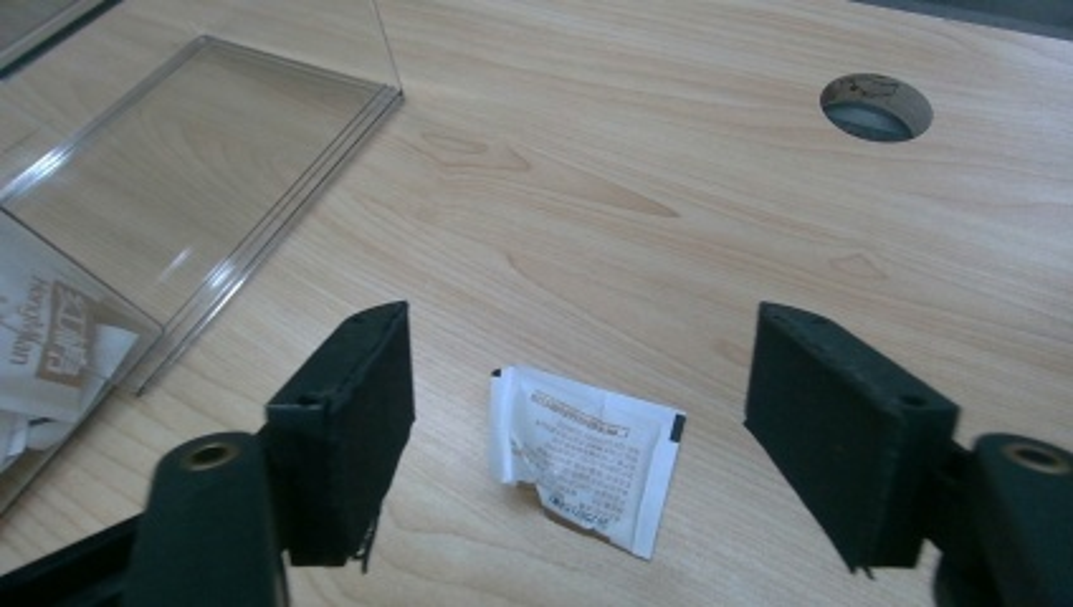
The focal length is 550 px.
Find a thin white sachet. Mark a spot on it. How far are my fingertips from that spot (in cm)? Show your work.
Where the fingertips would meet: pixel (579, 335), depth ≈ 11.2 cm
Thin white sachet: pixel (585, 438), depth ≈ 18.0 cm
Ahead = object depth − fingertip depth = 18.0 − 11.2 = 6.8 cm
Right of the fingertips ≈ 0.8 cm
Down from the fingertips ≈ 3.8 cm
Straight-line distance = √(ahead² + right² + down²) = √(6.8² + 0.8² + 3.8²) = 7.8 cm
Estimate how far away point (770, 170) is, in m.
0.24
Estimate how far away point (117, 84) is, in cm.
31.4
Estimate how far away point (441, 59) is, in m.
0.30
